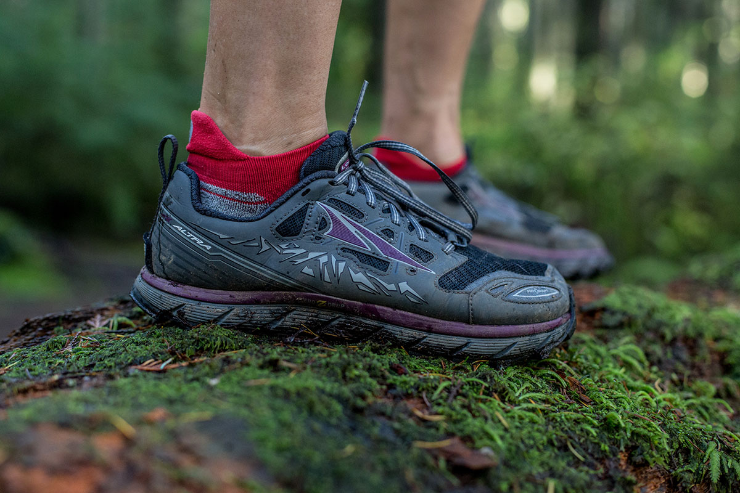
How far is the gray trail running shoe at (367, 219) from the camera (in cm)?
55.4
